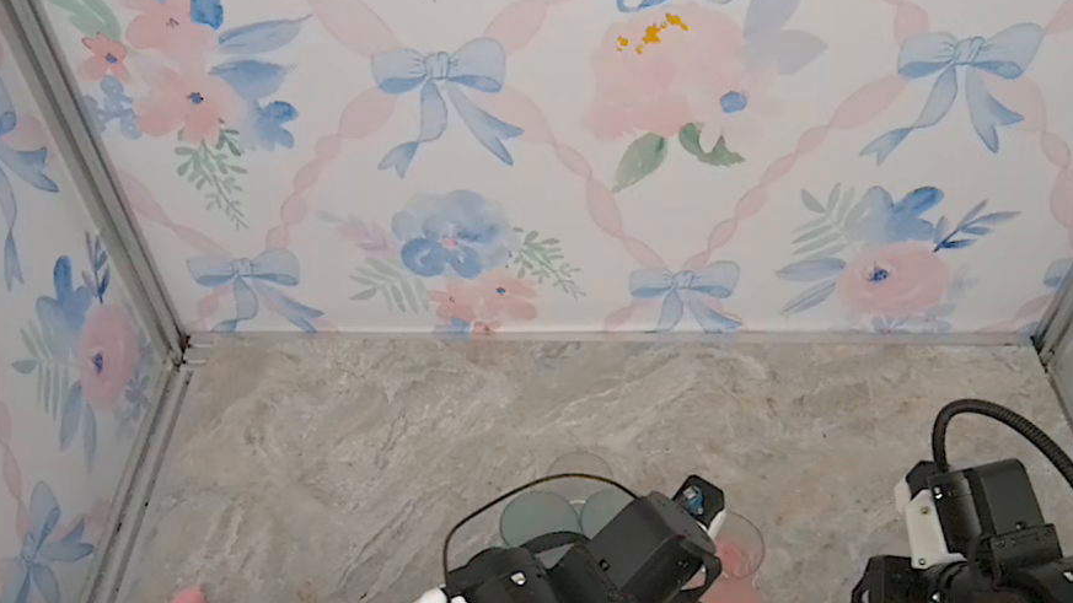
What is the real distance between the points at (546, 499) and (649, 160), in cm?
43.3
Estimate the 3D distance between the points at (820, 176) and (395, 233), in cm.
52.7
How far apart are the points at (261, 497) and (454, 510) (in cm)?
22.7
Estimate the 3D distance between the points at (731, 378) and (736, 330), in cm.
10.4
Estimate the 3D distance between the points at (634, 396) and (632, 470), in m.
0.12
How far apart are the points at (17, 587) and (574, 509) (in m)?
0.57
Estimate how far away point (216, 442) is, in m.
1.14
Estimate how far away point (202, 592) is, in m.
0.99
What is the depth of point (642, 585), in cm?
57.5
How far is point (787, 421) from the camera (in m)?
1.17
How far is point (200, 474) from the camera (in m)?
1.11
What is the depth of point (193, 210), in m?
1.13
